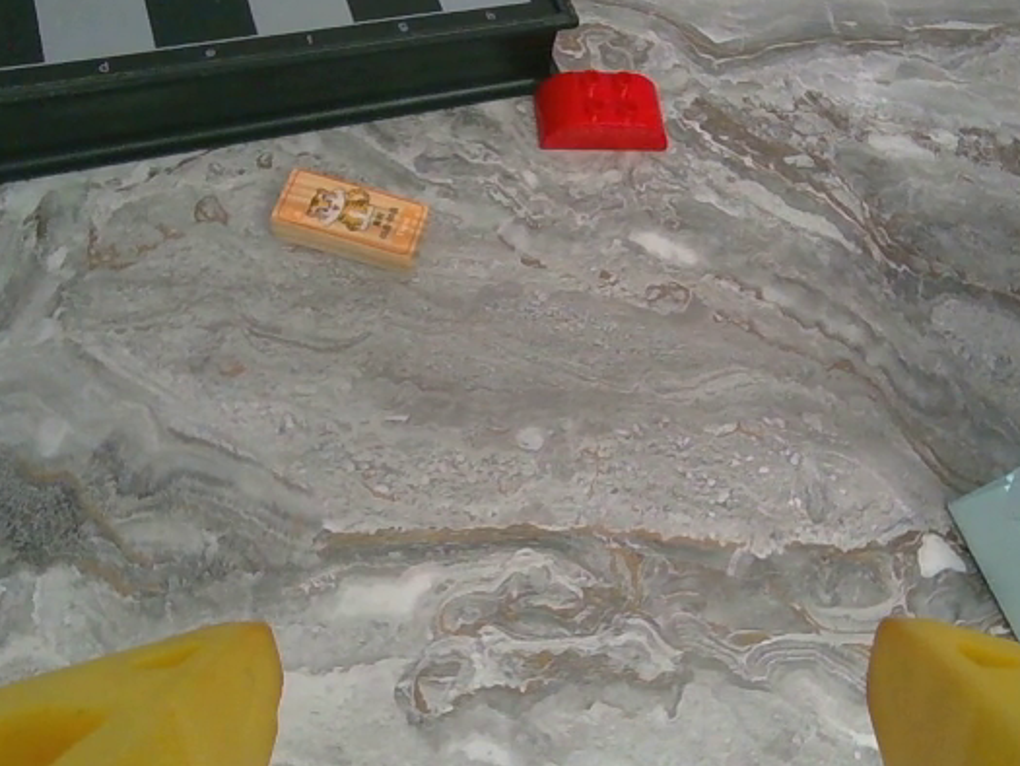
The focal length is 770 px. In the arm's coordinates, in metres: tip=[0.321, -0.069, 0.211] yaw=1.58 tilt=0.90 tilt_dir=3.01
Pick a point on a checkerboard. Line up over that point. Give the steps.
Checkerboard: pixel (224, 10)
Going straight down, the gripper lands at: (474, 712)
Error right in the image: about -0.121 m
Error up in the image: about 0.266 m
Image right, in the arm's axes = (cos(yaw), sin(yaw)) = (cos(1.58), sin(1.58)) = (-0.009, 1.000)
Image up, in the arm's axes = (-sin(yaw), cos(yaw)) = (-1.000, -0.009)
Move = error right * image right + error up * image up = -0.121 * (-0.009, 1.000) + 0.266 * (-1.000, -0.009) = (-0.265, -0.123) m
New position = tip + move = (0.321, -0.069) + (-0.265, -0.123) = (0.056, -0.192) m
Distance to move = sqrt((-0.265)^2 + (-0.123)^2) = 0.292 m
Lined up to begin with (within 0.02 m)? 0.292 >= 0.02, so no
